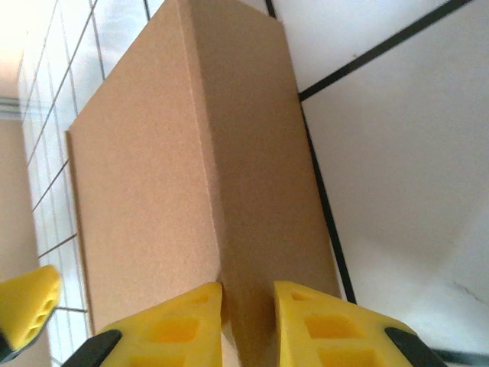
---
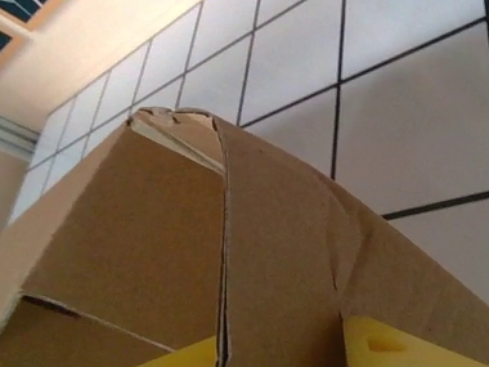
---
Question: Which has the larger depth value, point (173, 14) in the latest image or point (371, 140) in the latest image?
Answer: Point (173, 14) in the latest image

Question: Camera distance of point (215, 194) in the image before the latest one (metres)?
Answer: About 0.091 m

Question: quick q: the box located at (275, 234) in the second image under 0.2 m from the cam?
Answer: Yep

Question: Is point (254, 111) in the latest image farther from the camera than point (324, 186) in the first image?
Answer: Yep

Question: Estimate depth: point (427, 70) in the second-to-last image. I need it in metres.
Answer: About 0.092 m

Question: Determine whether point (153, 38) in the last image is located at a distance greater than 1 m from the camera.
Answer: Nope

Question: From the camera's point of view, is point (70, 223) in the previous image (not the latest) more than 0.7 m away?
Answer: Nope

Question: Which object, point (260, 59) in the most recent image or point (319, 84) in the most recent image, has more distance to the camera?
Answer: Point (260, 59) in the most recent image

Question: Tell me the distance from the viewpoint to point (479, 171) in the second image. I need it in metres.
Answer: About 0.223 m

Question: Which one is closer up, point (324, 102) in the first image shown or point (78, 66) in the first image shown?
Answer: Point (324, 102) in the first image shown

